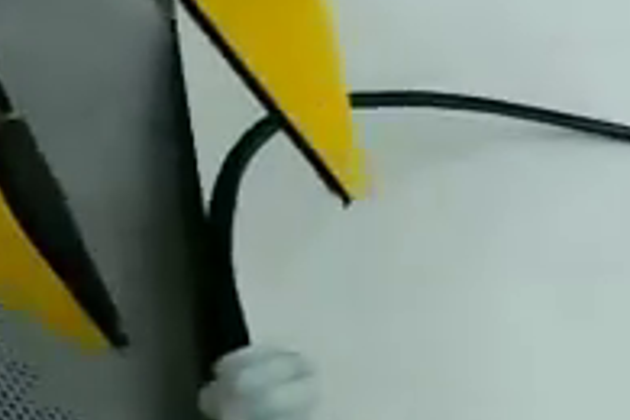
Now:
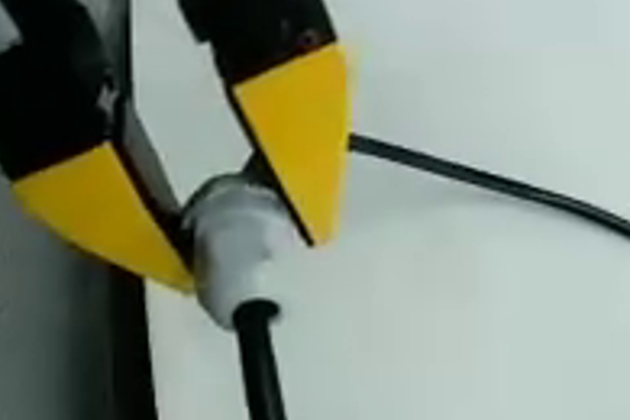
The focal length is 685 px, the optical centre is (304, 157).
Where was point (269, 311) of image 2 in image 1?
moved
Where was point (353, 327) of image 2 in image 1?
[408, 267]
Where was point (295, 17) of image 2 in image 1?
moved
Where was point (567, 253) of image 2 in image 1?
[605, 174]
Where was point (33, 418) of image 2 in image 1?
[128, 386]
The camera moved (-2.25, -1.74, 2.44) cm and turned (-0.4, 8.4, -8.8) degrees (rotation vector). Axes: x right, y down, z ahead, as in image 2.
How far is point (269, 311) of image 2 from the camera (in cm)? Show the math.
In image 1: it moved, so can't triangulate
Estimated depth ≈ 12.0 cm
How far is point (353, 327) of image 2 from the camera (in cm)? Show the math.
In image 1: (408, 267)
Lens distortion: small
Without the rotation = (408, 267) rotated by (0.4, -8.4, 8.8) degrees = (290, 268)
Shift in x = 290 - 353 = -63 px
Pixels from centre = 290 - 304 = -14 px
Depth = (focal length · move right - pixels from centre · move ahead) / shift = (685 · (-2.25) - (-14) · 2.44) / (-63) = (-1541.25 - (-34.16)) / (-63) = -1507.09 / (-63) = 23.9 cm
